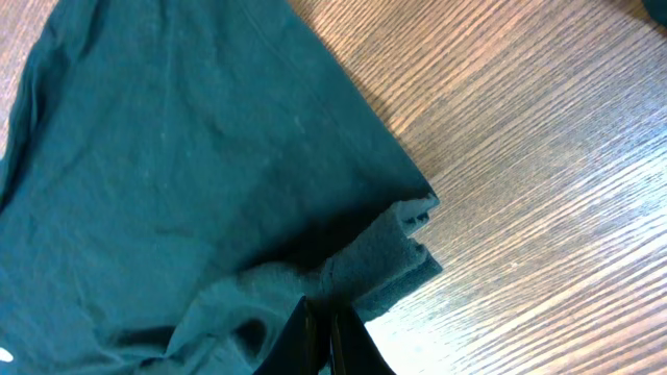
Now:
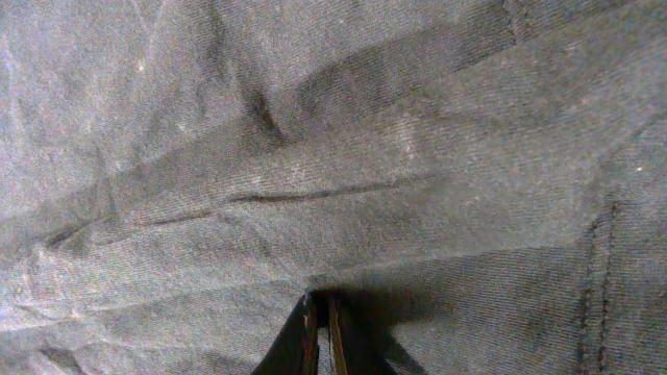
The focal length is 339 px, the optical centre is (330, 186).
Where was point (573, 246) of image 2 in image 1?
[341, 116]
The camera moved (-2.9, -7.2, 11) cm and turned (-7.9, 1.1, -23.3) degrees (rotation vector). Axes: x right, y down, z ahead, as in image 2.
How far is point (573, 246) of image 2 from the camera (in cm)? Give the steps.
Match in image 1: (341, 116)
Lens distortion: small
Corrected for the turn = (341, 116) rotated by (7.9, -1.1, 23.3) degrees = (372, 76)
Disparity in x = 372 - 573 = -201 px
Pixels from centre = 372 - 330 = 42 px
Depth = (focal length × move right - pixels from centre × move ahead) / disparity = (339 × (-2.9) - 42 × 11) / (-201) = (-983.1 - 462) / (-201) = -1445.1 / (-201) = 7.2 cm
